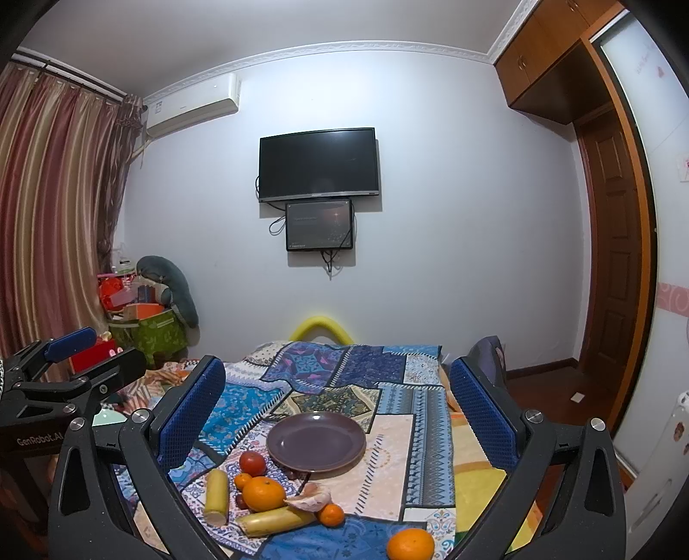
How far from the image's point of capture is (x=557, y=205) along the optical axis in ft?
4.574

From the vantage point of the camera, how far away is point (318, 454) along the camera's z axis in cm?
43.2

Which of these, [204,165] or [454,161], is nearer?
[454,161]

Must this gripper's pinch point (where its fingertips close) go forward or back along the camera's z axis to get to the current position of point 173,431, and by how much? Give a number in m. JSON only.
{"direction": "back", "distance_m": 0.063}

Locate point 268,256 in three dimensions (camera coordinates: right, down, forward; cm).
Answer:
(-42.9, -18.5, 163.2)

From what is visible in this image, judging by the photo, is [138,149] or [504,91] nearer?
[504,91]

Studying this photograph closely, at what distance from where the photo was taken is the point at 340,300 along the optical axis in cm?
162.8

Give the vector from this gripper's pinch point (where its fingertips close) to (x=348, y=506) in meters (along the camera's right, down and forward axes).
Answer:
(0.017, 0.304, 0.176)

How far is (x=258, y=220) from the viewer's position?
1610 mm

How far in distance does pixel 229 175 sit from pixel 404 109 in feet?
4.084

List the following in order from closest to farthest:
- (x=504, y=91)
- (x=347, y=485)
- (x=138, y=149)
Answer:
(x=347, y=485) < (x=504, y=91) < (x=138, y=149)

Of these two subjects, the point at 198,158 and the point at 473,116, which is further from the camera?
the point at 198,158

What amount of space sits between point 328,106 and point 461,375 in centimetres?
183.6

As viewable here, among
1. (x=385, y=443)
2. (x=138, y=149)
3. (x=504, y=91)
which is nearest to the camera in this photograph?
(x=385, y=443)

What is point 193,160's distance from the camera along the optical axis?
159.4 cm

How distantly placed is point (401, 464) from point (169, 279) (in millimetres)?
1730

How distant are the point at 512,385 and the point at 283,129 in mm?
2399

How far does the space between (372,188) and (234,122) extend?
3.644 ft

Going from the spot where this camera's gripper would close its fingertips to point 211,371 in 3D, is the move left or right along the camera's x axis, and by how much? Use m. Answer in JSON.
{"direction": "left", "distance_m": 0.053}

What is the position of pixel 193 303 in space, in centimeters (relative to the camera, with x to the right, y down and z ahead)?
(-98.4, 12.3, 163.7)

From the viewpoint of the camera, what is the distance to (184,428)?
0.073 metres

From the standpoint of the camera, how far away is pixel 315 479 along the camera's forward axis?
14.47 inches

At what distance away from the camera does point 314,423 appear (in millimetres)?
524

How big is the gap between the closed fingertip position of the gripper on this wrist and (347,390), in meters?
0.596

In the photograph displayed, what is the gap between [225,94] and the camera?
137.2cm

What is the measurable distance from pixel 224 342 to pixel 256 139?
1413 millimetres

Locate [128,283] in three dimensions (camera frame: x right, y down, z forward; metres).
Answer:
(-1.513, -0.017, 1.497)
